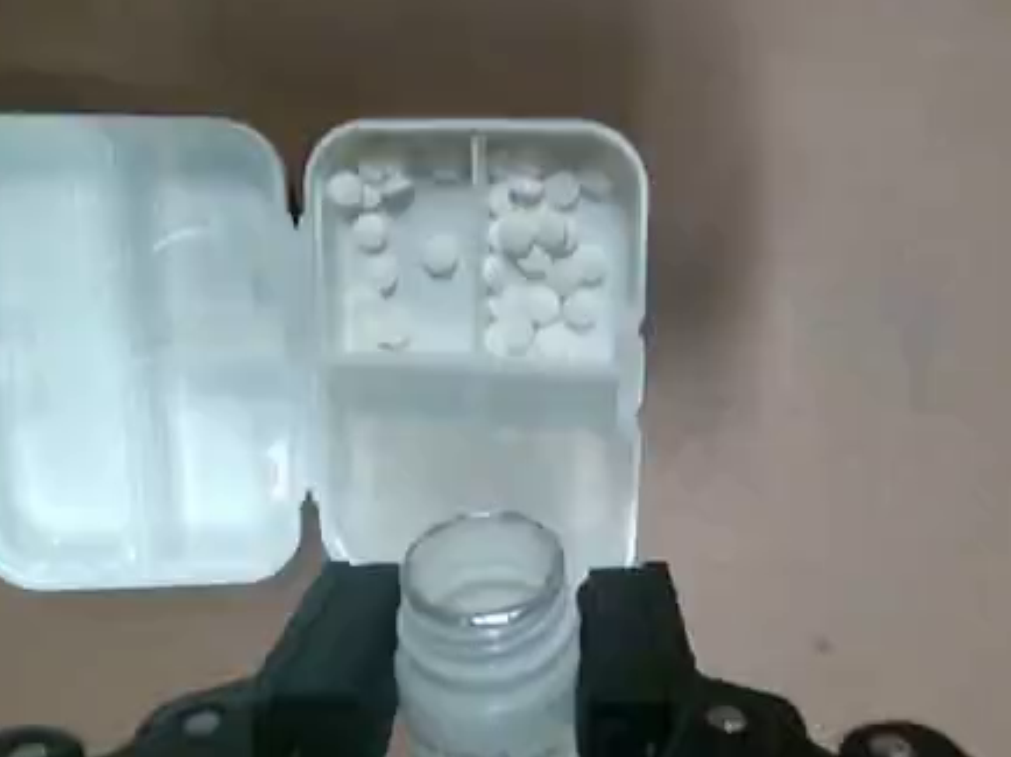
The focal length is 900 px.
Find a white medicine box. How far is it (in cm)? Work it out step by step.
Location: (164, 362)
Edge pixels: (250, 129), (250, 581)
Size in the image = 581 - 129 = 452 px
Actual size ~ 10.7 cm
Depth = focal length * actual size / size in the image = 900 * 10.7 / 452 = 21.3 cm
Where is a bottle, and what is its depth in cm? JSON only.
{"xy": [490, 646], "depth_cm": 11.7}
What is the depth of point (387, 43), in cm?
20.2
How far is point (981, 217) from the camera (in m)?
0.208
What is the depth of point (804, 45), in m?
0.200
